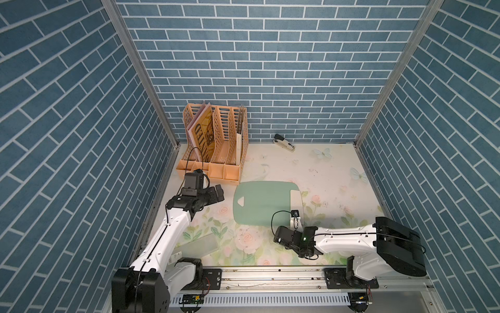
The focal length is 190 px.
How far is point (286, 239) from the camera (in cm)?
64.4
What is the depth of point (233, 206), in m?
0.95
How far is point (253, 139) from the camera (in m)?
1.26
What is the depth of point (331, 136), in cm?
124.5
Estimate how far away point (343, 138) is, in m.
1.26
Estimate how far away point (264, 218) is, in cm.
91.9
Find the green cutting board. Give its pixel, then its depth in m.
(267, 203), 0.949 m
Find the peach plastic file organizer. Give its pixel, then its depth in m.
(230, 145), 1.071 m
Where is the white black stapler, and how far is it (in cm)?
(278, 139), 120.9 cm
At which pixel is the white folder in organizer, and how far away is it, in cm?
(239, 138), 86.1 cm
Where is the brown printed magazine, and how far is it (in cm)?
(200, 130), 95.2 cm
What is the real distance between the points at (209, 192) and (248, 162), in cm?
42.3
